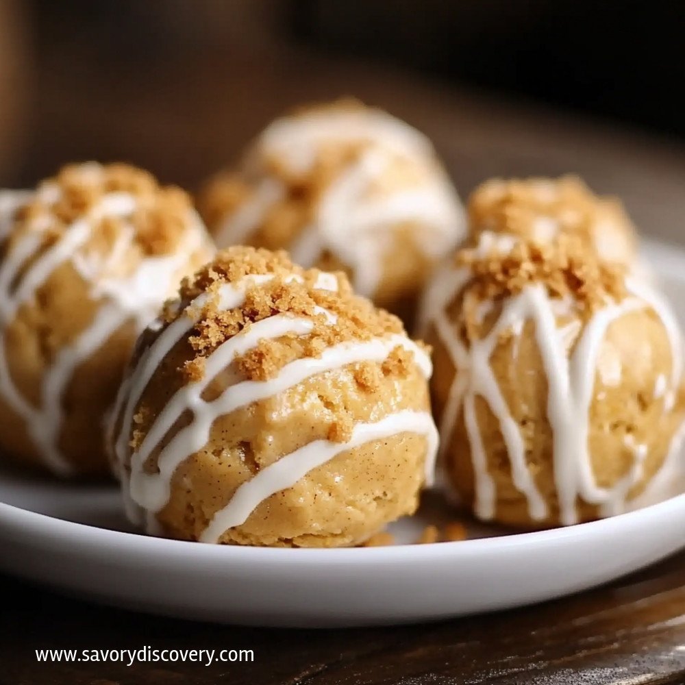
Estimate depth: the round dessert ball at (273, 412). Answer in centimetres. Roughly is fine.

19 centimetres.

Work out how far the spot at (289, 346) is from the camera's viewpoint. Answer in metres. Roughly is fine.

Roughly 0.20 metres.

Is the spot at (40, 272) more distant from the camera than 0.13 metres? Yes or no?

Yes.

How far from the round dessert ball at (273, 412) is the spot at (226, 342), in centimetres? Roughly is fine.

Close to 1 centimetre.

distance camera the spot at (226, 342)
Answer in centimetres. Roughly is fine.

20 centimetres, roughly.

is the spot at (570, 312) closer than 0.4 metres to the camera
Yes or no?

Yes.

